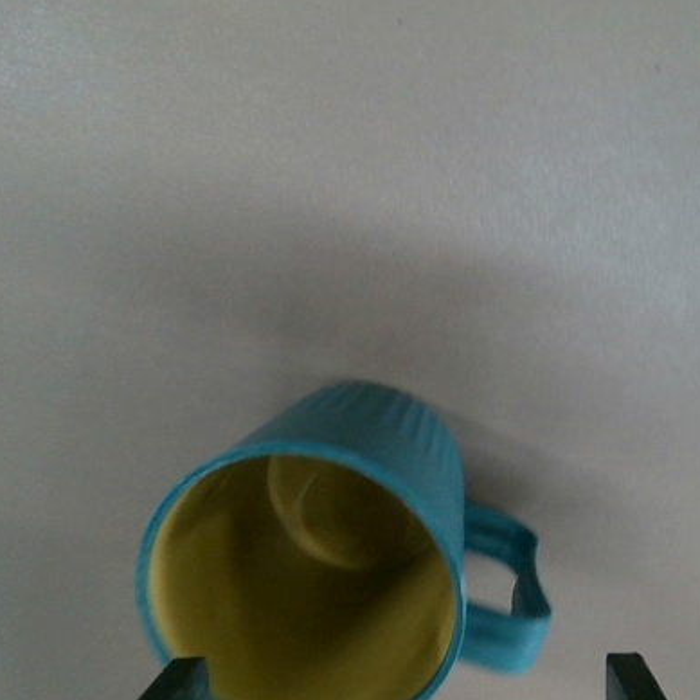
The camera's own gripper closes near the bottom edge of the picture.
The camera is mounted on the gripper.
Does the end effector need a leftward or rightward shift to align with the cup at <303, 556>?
Left

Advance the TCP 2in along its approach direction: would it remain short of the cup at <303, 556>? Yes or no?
Yes

